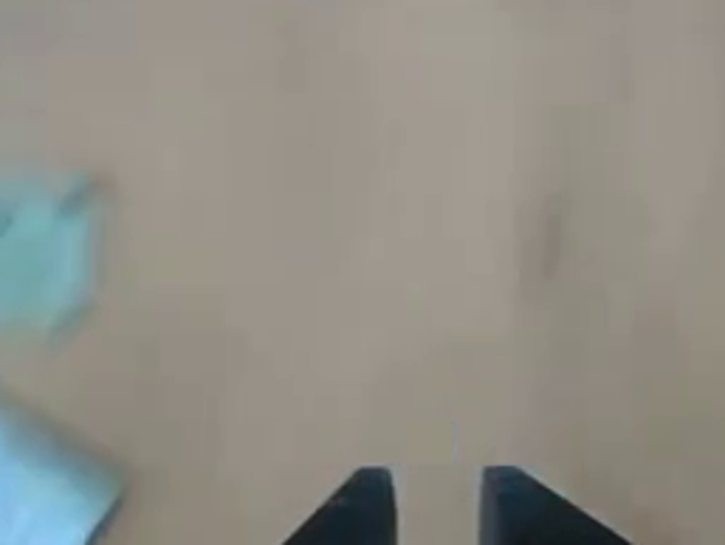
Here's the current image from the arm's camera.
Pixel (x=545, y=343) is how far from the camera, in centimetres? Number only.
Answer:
20.3
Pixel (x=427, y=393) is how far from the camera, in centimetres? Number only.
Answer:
20.5
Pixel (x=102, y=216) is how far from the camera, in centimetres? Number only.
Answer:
22.6
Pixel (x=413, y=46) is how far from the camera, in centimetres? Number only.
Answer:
22.1
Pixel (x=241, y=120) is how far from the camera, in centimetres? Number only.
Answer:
22.5
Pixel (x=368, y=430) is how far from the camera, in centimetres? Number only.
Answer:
20.6
